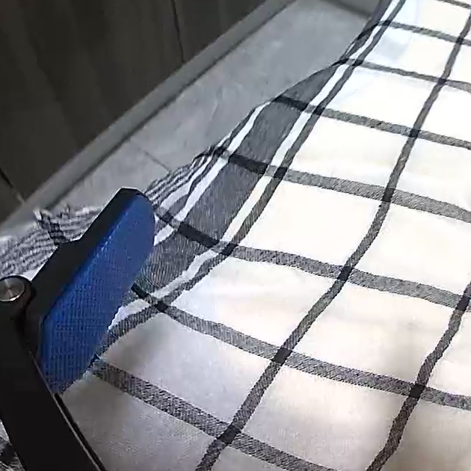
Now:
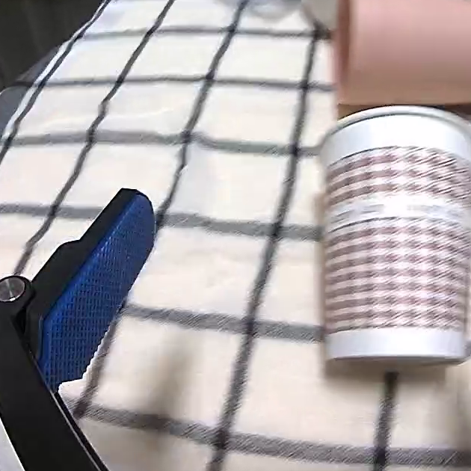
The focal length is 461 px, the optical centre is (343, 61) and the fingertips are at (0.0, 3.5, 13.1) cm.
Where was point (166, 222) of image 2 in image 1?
out of view
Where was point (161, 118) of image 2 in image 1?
[462, 190]
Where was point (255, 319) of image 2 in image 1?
out of view
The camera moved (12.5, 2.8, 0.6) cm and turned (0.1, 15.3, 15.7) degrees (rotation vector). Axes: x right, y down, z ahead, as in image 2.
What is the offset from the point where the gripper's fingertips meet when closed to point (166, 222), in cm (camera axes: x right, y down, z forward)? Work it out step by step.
In image 1: out of view, so can't triangulate
Estimated depth ≈ 20.4 cm
Right of the camera ≈ -8.7 cm
Down from the camera ≈ 7.9 cm
Offset = (right, down, depth) - fingertips = (-8.7, 7.9, 20.4) - (0.0, 3.5, 13.1) = (-8.7, 4.4, 7.3) cm
Between the fingers? no
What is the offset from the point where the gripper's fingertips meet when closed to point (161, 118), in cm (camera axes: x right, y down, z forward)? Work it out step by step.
In image 1: (462, 190)
Lens distortion: too large to triangulate
Estimated depth ≈ 25.5 cm
Right of the camera ≈ -10.7 cm
Down from the camera ≈ 3.3 cm
Offset = (right, down, depth) - fingertips = (-10.7, 3.3, 25.5) - (0.0, 3.5, 13.1) = (-10.7, -0.2, 12.4) cm
Between the fingers? no
